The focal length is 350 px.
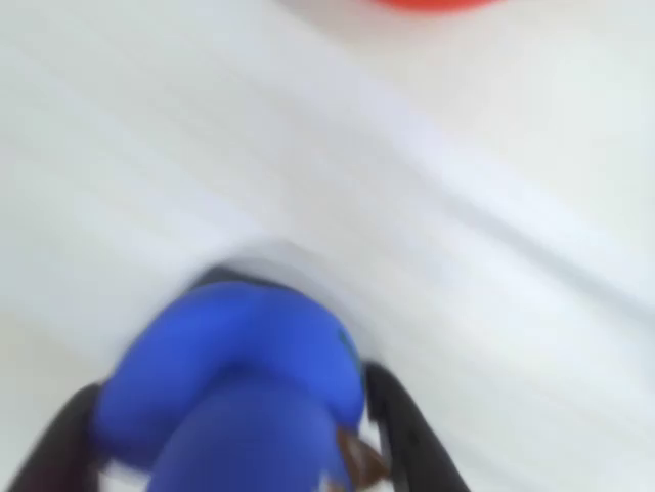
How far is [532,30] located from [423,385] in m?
0.109

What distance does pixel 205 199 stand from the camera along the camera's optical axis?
113 mm

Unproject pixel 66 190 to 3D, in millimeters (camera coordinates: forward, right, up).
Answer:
(117, -77, 26)

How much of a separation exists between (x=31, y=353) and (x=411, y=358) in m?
0.128

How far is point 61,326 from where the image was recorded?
12.1 cm

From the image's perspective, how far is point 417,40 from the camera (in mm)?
104

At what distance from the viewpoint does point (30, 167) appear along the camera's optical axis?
0.387 feet

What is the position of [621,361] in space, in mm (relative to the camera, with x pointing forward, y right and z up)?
(106, 97, -28)

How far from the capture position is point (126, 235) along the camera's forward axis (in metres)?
0.117

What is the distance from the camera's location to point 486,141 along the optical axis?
0.105 m

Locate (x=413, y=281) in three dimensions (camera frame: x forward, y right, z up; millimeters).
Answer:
(109, 36, -4)

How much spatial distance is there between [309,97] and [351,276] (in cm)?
5.6

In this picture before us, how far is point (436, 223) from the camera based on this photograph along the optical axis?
4.24 inches

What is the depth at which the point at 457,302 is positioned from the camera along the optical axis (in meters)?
0.109

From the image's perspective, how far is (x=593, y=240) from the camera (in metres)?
0.104

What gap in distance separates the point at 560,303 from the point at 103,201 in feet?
0.477

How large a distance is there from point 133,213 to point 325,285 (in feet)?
0.219
